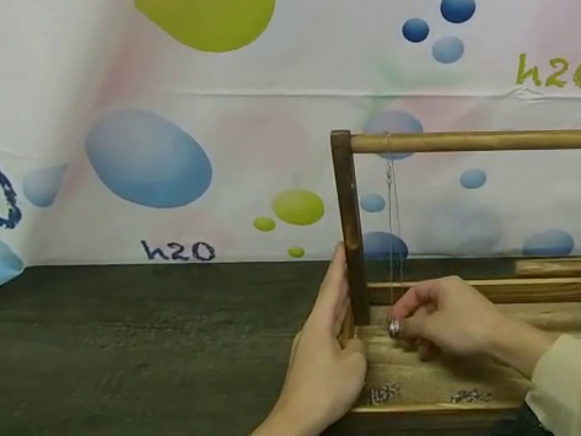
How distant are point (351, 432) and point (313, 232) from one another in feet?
0.774

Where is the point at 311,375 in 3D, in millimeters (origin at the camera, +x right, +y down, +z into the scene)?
(19, 133, 469)

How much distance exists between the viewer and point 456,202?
1.973 ft

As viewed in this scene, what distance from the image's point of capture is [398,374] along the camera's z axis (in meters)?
0.554

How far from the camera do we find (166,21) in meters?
0.500

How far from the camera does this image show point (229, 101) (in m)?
0.548

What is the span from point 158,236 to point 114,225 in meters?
0.046

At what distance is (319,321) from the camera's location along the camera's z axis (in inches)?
19.85

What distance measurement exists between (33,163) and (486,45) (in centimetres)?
41.1

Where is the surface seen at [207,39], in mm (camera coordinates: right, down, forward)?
(-69, -168, 503)

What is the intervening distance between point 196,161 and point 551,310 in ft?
1.306

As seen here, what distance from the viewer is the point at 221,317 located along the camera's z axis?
0.650 m

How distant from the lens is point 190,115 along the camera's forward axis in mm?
565

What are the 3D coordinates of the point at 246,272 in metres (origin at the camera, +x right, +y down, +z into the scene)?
(-0.047, 0.068, 0.703)

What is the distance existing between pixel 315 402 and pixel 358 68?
30.0 centimetres

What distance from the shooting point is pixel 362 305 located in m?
0.587

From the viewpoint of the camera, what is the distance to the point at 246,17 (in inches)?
18.97
